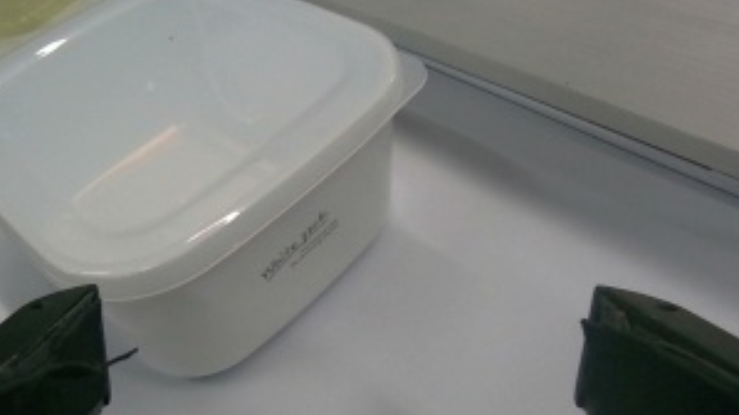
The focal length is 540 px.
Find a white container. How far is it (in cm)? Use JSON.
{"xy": [166, 142], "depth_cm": 14.5}
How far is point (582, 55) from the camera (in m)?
0.211
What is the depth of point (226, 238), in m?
0.128
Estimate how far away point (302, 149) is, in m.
0.134
